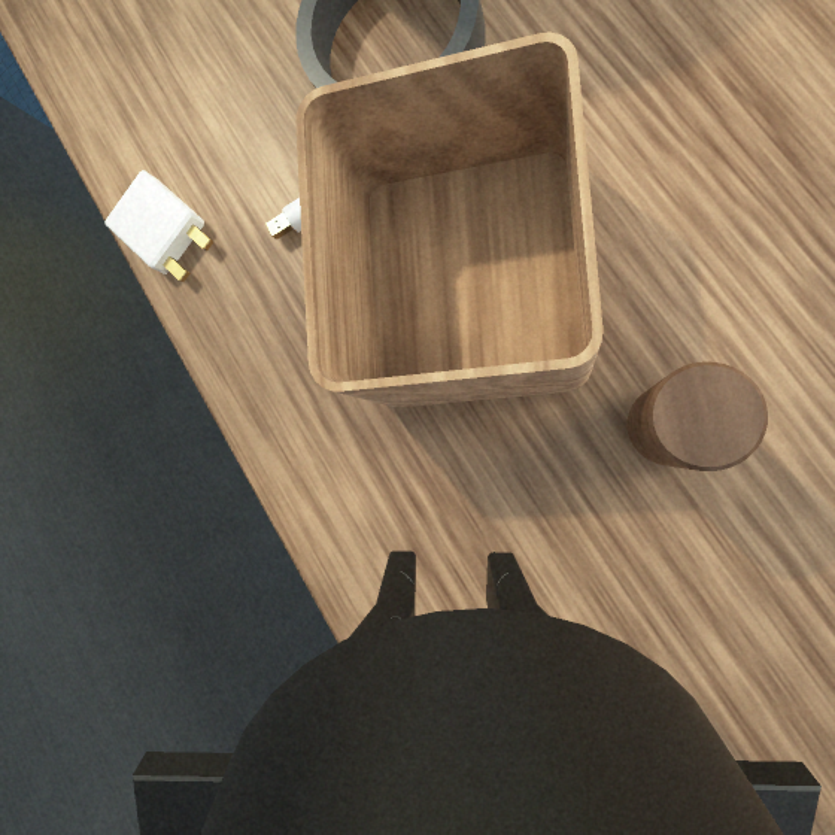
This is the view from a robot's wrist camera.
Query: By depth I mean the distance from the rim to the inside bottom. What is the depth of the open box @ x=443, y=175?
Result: 7.7 centimetres
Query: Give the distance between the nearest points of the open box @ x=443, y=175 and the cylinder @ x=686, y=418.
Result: 2.3 centimetres
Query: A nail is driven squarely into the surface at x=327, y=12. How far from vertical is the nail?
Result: 90°
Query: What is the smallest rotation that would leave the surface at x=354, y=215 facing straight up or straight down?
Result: 90°
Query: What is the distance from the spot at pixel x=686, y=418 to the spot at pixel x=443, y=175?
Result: 17.3 centimetres
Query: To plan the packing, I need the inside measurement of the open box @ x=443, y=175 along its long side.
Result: 11.2 centimetres
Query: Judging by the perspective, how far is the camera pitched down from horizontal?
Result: 75°
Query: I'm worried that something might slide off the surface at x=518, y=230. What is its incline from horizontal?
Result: 0°
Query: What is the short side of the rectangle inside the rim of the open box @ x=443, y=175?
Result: 9.9 centimetres
